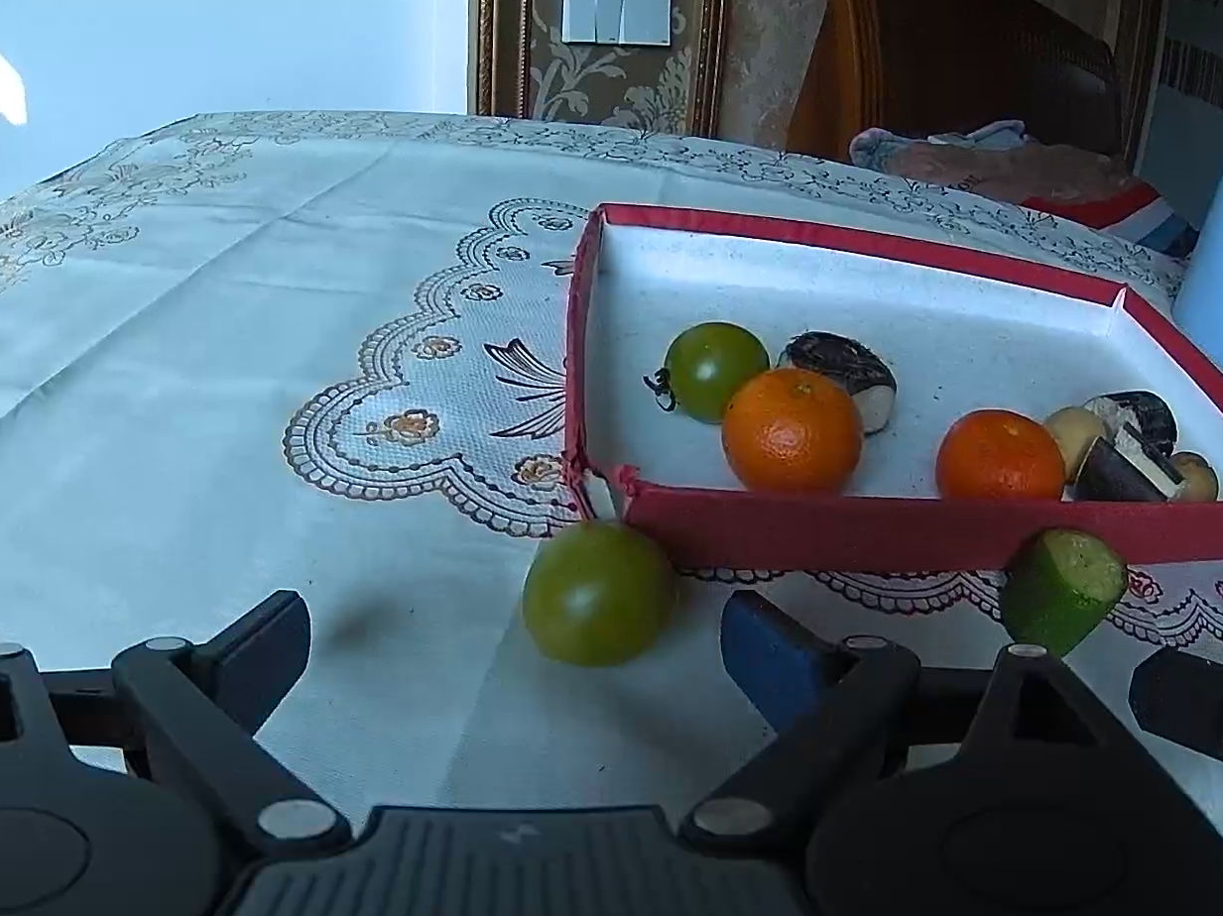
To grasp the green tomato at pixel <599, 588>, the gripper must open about 3.2 cm.
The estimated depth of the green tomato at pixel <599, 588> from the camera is 15.3 cm.
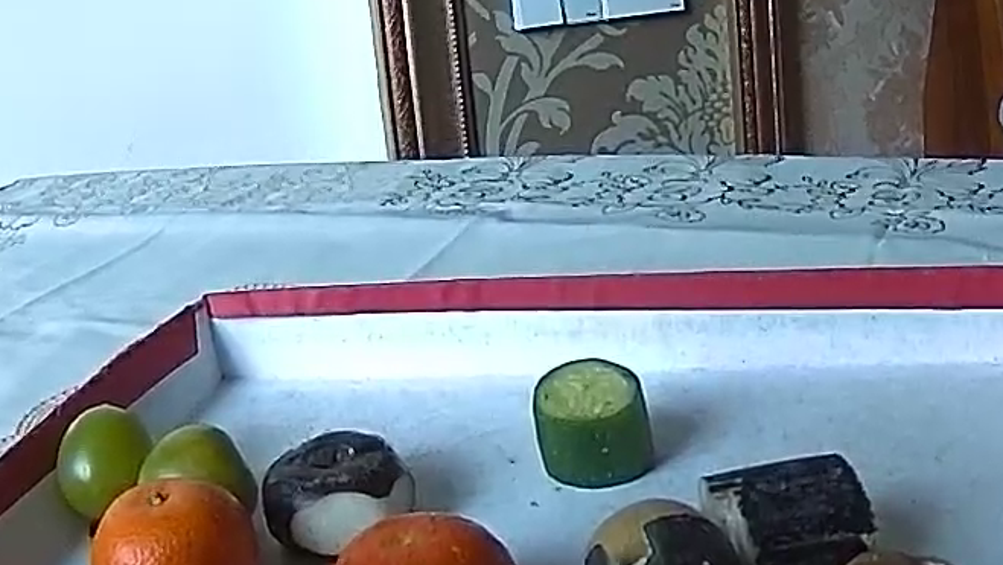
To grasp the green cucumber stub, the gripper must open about 3.1 cm.
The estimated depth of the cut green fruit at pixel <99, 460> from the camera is 30.7 cm.
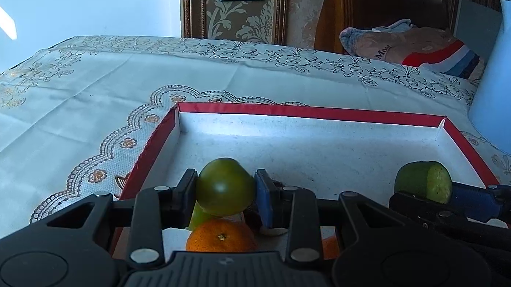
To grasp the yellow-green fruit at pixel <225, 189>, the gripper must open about 3.1 cm.
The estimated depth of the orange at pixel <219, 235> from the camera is 14.1 cm.
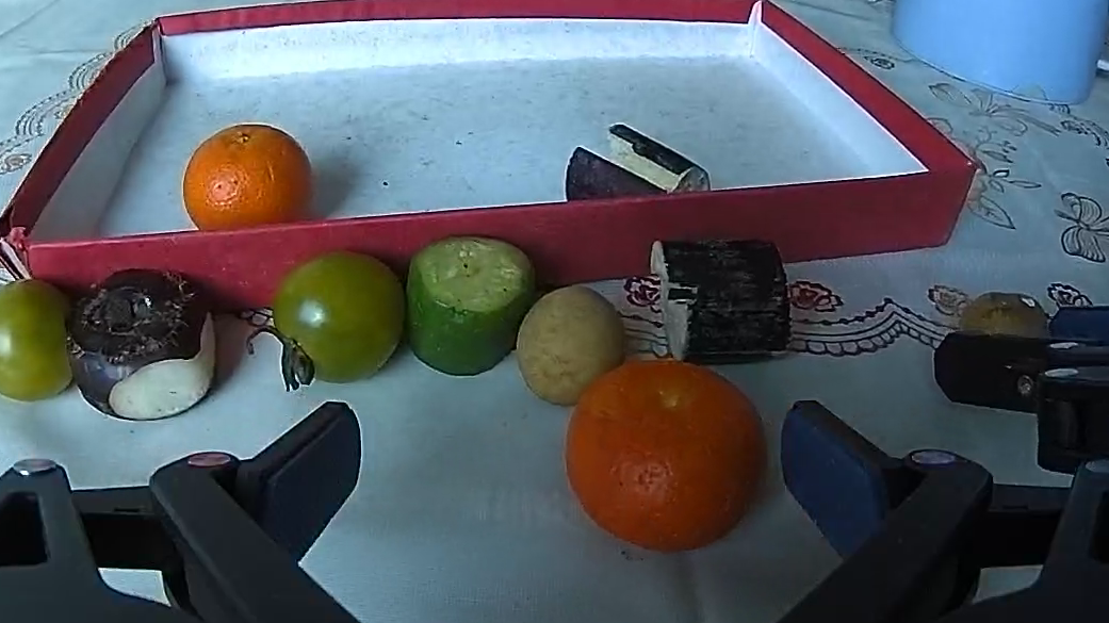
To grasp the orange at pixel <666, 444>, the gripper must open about 4.2 cm.
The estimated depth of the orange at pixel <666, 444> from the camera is 15.6 cm.
